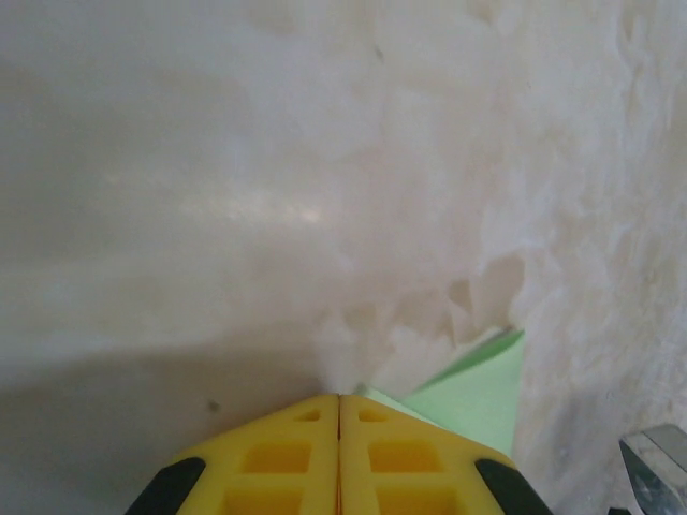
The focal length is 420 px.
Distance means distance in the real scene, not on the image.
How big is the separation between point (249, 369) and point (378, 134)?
5.3cm

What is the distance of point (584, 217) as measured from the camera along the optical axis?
0.517 ft

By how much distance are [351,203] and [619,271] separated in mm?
171

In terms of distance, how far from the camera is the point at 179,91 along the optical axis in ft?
0.202

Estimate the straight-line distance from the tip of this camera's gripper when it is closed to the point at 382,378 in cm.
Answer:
1.6

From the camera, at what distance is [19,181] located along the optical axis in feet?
0.172

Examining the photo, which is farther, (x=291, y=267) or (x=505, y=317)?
(x=505, y=317)

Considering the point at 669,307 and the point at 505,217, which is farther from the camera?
the point at 669,307

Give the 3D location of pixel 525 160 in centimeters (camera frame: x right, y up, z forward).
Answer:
(5.5, 3.0, 12.3)

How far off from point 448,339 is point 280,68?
84 mm

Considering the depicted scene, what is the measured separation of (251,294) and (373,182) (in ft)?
0.112

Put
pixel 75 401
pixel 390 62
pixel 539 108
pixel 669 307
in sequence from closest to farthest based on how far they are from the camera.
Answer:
pixel 75 401 < pixel 390 62 < pixel 539 108 < pixel 669 307

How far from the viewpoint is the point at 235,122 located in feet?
0.223

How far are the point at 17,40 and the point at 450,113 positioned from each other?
0.267 ft

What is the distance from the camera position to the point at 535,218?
0.134 m

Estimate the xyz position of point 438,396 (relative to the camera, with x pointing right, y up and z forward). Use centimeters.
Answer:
(3.0, -3.9, 12.2)

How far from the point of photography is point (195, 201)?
0.219ft

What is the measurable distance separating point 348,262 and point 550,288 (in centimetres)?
9.8

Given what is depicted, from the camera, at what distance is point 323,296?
0.087m

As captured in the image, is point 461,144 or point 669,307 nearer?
point 461,144

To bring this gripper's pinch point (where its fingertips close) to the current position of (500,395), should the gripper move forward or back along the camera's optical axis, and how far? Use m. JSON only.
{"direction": "forward", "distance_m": 0.054}

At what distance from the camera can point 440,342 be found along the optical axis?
117 mm

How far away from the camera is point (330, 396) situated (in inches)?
3.44

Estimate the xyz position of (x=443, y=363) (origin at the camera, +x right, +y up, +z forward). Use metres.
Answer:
(0.031, -0.029, 0.120)

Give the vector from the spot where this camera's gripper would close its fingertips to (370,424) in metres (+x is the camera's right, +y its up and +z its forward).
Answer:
(0.005, 0.005, -0.018)

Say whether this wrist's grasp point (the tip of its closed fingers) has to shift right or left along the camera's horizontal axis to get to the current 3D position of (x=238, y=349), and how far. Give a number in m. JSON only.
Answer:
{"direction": "left", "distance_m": 0.019}

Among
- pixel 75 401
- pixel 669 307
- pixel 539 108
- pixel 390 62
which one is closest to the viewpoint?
pixel 75 401
